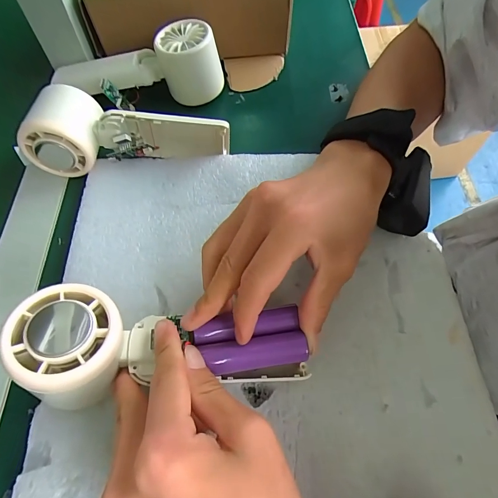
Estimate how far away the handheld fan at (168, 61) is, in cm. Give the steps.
Edge pixels: (51, 82), (211, 29)
True span ≈ 16.7 cm
Apparent span = √((211 - 51)² + (82 - 29)²) = 169 px
Focal length ≈ 340 px
Depth = focal length · true span / apparent span = 340 · 16.7 / 169 = 33.6 cm
